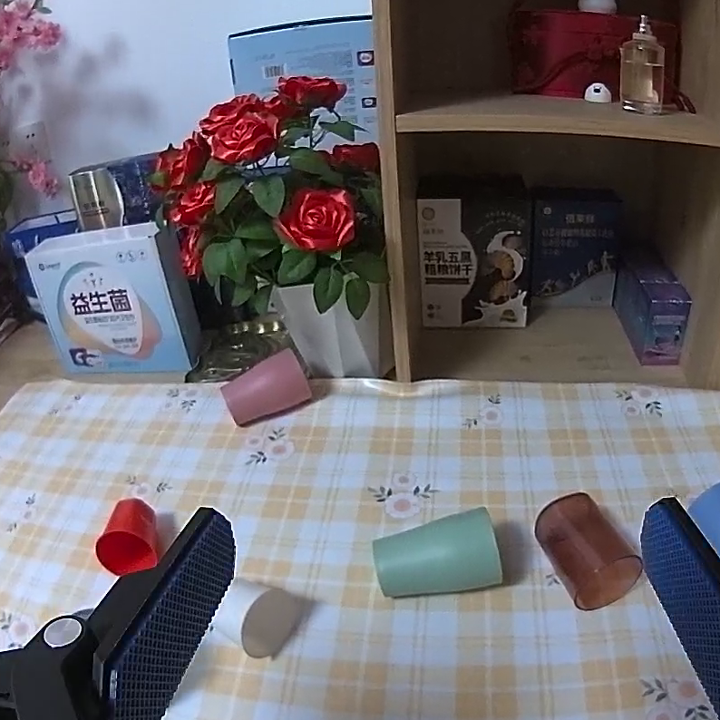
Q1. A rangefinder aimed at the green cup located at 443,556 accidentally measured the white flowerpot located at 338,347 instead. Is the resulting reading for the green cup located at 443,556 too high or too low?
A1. too high

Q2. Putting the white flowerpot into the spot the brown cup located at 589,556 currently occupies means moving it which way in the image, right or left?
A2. right

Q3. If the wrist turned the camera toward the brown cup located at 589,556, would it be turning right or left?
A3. right

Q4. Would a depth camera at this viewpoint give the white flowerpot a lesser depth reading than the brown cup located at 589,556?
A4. no

